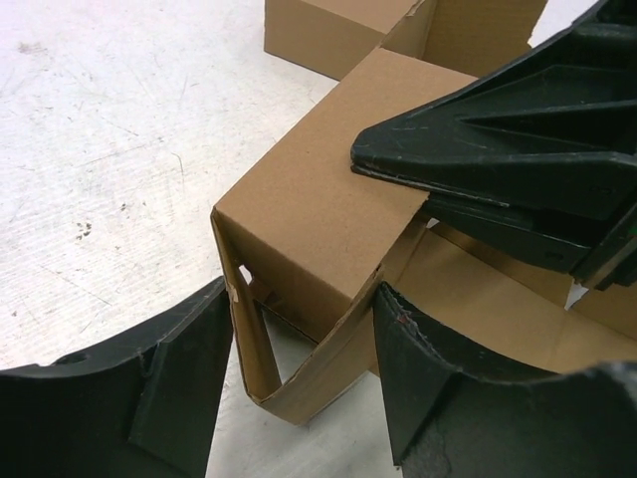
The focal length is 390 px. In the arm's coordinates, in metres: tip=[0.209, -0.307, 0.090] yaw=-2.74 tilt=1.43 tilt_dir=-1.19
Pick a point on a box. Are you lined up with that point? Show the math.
Box: at (319, 231)
Going straight down, the gripper lands at: (303, 288)
Error right in the image: about 0.002 m
Error up in the image: about 0.008 m
Image right, in the arm's axes = (cos(yaw), sin(yaw)) = (cos(-2.74), sin(-2.74)) = (-0.920, -0.391)
Image up, in the arm's axes = (-sin(yaw), cos(yaw)) = (0.391, -0.920)
Move = error right * image right + error up * image up = 0.002 * (-0.920, -0.391) + 0.008 * (0.391, -0.920) = (0.001, -0.008) m
Goal = tip + move = (0.209, -0.307) + (0.001, -0.008) = (0.210, -0.315) m
Distance to move = sqrt(0.001^2 + (-0.008)^2) = 0.008 m
Lined up (within 0.02 m)? 0.008 < 0.02, so yes
